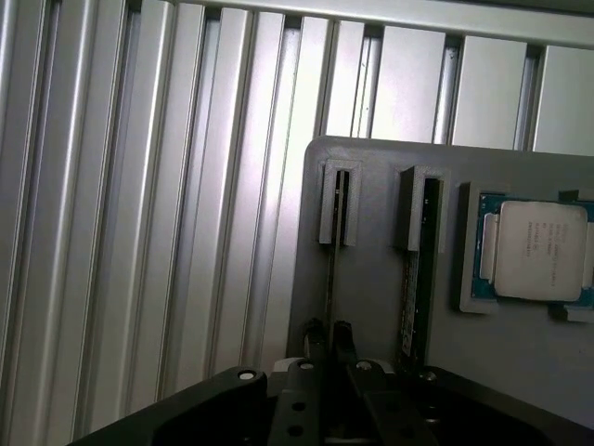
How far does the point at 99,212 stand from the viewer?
0.182m

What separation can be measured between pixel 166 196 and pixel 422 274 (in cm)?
12.5

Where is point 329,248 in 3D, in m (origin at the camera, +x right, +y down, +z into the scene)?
(0.015, 0.010, 0.165)

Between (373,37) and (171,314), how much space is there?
0.171 meters

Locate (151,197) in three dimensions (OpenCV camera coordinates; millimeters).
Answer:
(-72, -15, 181)

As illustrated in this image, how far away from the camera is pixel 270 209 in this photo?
181 millimetres

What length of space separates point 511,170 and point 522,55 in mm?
58

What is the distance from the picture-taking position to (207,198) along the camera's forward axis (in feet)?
0.593

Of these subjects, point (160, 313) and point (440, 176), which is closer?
point (440, 176)

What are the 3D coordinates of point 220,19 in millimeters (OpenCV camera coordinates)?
(-38, -105, 183)

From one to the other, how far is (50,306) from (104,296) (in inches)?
1.09

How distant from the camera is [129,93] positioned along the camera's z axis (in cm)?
18.3

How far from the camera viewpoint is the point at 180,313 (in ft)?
0.601

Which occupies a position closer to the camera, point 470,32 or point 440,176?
point 440,176

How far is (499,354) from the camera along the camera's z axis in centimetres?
16.9

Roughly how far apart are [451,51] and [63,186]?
205mm

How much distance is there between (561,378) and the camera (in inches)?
6.65

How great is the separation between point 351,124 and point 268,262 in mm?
79

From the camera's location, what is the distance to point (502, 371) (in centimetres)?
17.0

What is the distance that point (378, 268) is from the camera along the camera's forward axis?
0.171 metres

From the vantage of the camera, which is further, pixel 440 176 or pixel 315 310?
pixel 315 310
